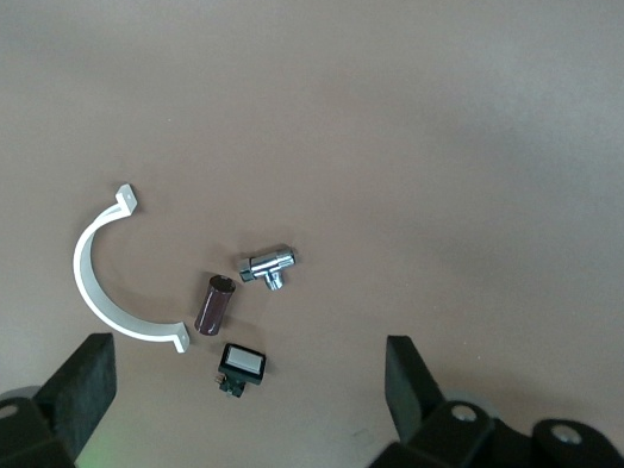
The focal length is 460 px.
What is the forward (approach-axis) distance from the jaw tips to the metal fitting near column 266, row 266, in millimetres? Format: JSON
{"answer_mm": 312}
